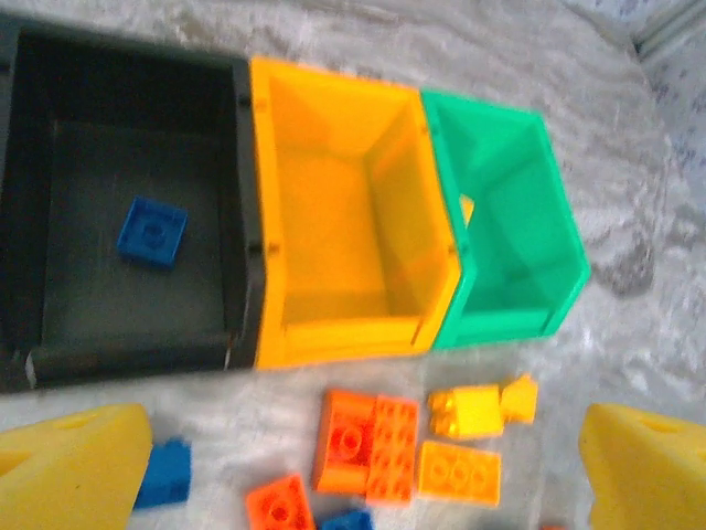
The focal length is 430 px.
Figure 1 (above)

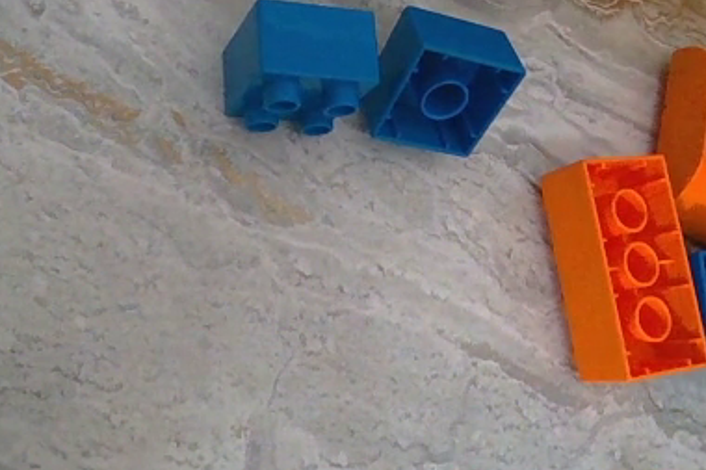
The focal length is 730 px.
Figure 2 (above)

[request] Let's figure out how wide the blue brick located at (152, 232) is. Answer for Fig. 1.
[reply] roughly 1.4 inches
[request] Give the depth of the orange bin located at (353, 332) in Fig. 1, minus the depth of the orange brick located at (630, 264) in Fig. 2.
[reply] 2.1 inches
